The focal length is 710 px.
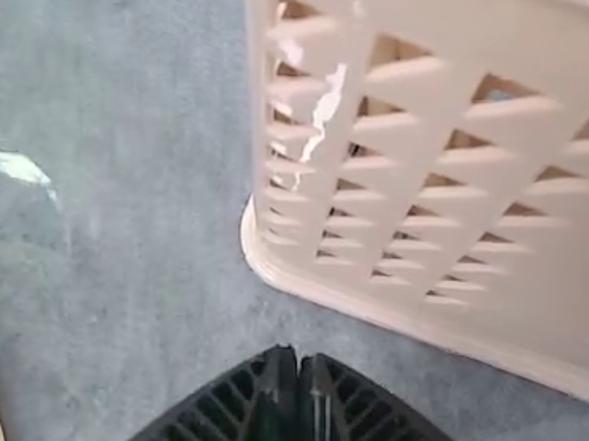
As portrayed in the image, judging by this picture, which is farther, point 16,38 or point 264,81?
point 16,38

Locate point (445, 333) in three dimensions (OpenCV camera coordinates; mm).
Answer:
(46, 35, 215)

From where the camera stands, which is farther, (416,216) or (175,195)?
(175,195)

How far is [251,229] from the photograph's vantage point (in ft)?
0.739

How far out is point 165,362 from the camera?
0.214 m

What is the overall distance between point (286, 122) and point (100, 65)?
0.135 metres

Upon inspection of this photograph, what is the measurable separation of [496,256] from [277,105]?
0.189ft

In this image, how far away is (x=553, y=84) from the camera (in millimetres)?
93

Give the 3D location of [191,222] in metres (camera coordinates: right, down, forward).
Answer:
(-0.033, 0.001, 0.231)

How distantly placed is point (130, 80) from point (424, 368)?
13.6 cm

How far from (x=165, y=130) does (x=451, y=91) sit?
15.3 cm

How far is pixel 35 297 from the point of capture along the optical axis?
219 mm

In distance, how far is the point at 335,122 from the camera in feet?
0.408

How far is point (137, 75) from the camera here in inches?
9.79

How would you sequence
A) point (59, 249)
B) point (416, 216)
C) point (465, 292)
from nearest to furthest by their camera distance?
point (416, 216) < point (465, 292) < point (59, 249)

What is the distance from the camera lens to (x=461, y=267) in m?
0.163

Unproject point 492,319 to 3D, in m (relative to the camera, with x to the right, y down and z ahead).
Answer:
(0.054, 0.027, 0.189)

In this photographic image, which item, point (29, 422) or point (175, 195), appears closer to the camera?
point (29, 422)

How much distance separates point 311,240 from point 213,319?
0.052 metres

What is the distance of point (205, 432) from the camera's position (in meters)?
0.107

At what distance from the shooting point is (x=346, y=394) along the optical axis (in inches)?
4.82

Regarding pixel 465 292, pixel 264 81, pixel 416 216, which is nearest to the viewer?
pixel 264 81
